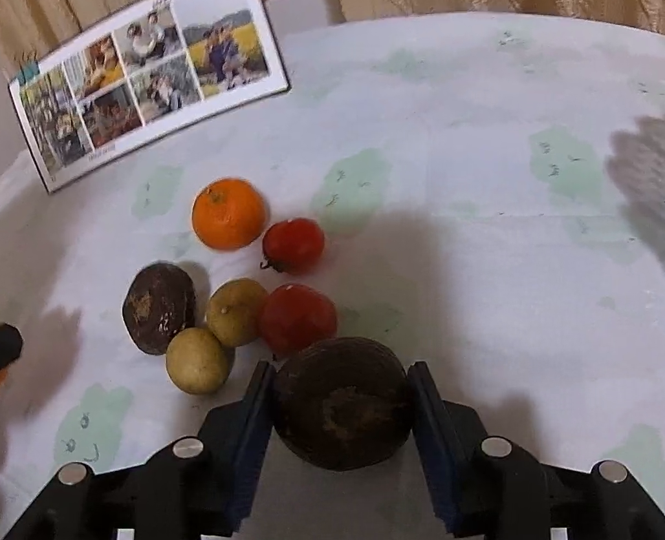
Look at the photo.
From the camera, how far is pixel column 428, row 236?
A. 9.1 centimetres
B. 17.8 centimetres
B.
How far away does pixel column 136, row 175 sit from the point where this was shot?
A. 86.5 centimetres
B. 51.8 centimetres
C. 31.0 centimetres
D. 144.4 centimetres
C.
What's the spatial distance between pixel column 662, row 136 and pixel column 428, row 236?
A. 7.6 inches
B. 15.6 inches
A.
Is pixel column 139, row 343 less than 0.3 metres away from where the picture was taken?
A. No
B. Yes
B.
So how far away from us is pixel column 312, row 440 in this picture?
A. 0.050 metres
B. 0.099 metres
B.
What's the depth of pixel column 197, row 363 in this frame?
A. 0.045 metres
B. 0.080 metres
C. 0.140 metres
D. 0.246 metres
C.
